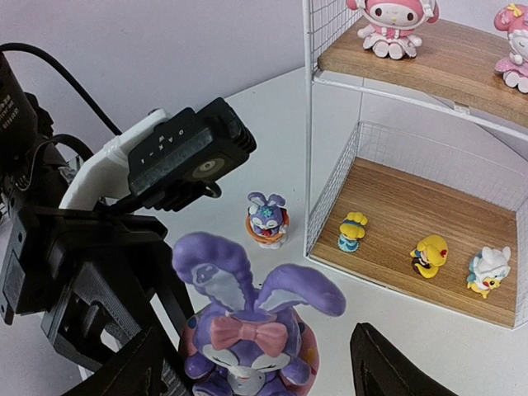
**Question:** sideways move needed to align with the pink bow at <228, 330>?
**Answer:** 9mm to the left.

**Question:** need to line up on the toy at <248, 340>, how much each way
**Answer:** 2mm to the left and 10mm up.

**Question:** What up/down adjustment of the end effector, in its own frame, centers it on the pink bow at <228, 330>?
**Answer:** 14mm up.

